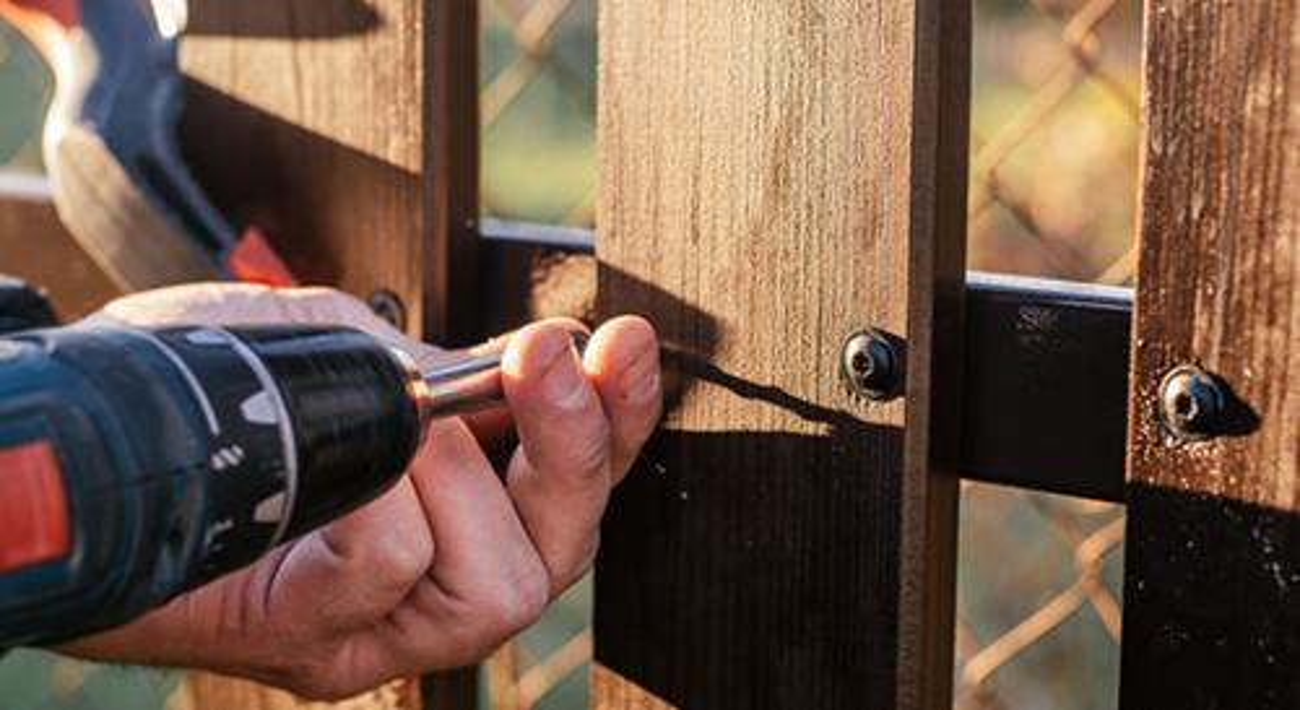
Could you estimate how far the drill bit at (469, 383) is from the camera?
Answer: Roughly 0.777 m from the viewpoint.
